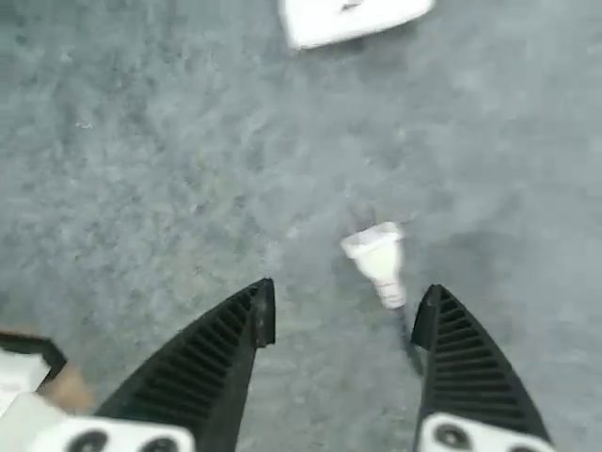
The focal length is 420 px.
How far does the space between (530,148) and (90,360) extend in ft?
0.706

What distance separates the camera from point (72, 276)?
0.584ft

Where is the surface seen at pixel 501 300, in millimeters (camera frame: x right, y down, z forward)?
(92, 36, 204)

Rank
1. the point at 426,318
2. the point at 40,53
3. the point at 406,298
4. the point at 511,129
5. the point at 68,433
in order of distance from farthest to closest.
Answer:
the point at 406,298 → the point at 511,129 → the point at 40,53 → the point at 426,318 → the point at 68,433

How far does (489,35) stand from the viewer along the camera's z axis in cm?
16.5

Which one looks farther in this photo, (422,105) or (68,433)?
(422,105)

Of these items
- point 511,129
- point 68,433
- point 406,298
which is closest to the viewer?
point 68,433

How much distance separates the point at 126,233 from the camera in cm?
17.4

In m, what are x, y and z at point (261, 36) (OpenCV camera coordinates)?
(-0.018, -0.069, 0.156)

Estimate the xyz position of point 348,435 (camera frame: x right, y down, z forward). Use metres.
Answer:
(0.020, 0.111, 0.225)

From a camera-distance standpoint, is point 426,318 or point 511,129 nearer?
point 426,318

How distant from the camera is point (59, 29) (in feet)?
0.483

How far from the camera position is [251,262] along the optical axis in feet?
0.604

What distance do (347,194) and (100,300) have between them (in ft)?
0.379

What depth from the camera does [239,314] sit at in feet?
0.365

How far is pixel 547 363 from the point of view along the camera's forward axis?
0.219 meters

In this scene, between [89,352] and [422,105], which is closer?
[422,105]

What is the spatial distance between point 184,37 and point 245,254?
3.43 inches

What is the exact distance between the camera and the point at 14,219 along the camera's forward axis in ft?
0.549

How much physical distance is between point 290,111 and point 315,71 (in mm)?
18

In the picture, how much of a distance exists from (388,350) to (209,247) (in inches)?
3.96

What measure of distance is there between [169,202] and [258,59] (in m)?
0.066

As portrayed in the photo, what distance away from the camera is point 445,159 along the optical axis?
17.8 cm
